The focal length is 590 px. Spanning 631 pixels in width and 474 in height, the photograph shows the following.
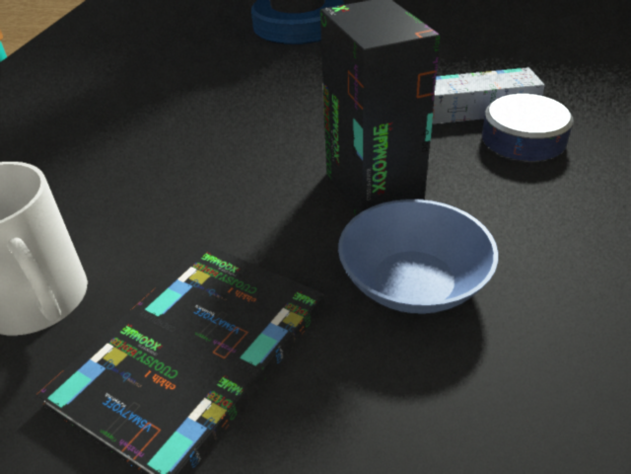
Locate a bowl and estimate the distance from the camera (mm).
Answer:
(417, 255), 492 mm

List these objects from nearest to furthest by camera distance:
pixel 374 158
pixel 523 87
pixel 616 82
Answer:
1. pixel 374 158
2. pixel 523 87
3. pixel 616 82

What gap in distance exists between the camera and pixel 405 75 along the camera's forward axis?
45.0 centimetres

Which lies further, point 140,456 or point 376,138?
point 376,138

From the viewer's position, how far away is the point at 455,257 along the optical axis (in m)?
0.480

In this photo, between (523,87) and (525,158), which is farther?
(523,87)

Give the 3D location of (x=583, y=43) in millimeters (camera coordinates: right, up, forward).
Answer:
(360, 259, 798)

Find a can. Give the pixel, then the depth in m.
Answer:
[526,127], 0.577 m

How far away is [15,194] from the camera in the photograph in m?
0.463

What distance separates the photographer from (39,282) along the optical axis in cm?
39.2

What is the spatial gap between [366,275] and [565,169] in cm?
25.2

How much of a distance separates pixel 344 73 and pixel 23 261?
273 mm

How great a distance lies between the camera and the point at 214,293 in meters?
0.456

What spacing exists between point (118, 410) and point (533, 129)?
443 millimetres

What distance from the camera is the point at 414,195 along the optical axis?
1.737 feet

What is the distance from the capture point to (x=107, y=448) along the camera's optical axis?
374 mm

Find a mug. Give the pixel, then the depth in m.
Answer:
(46, 249), 0.427 m

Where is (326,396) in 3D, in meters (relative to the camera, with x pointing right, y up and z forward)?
(0.008, -0.106, 0.397)

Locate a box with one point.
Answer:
(378, 101)

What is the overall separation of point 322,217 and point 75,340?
0.756 feet

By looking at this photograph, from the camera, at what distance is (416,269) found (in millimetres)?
480
